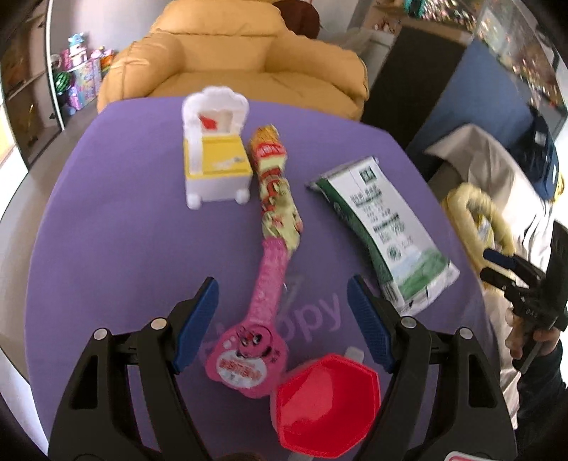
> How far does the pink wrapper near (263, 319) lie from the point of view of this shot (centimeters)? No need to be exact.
12 cm
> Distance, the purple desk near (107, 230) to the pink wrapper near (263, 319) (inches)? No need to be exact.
6 in
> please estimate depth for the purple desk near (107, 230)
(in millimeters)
136 mm
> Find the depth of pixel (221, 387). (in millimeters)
105 mm
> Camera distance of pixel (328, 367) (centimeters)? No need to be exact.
11 cm
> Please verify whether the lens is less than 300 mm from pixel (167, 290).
yes
